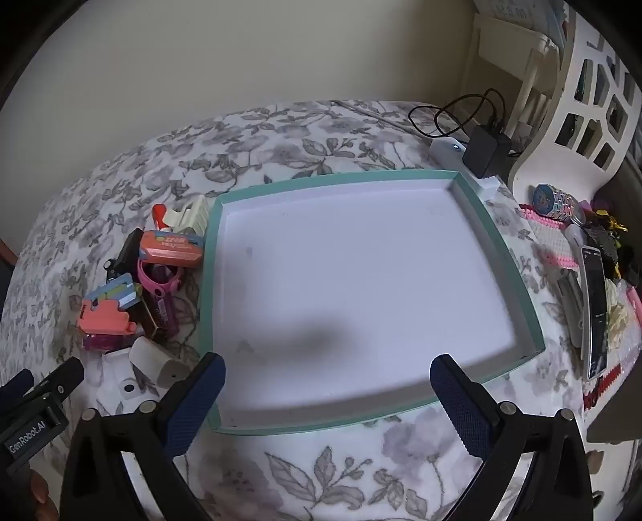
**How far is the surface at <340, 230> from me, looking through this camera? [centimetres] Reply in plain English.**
Around 24.8 cm.

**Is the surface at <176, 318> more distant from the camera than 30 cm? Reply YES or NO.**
NO

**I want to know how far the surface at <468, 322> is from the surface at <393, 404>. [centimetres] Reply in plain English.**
Roughly 10.2 cm.

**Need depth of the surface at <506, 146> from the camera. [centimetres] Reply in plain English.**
Around 20.3 cm.

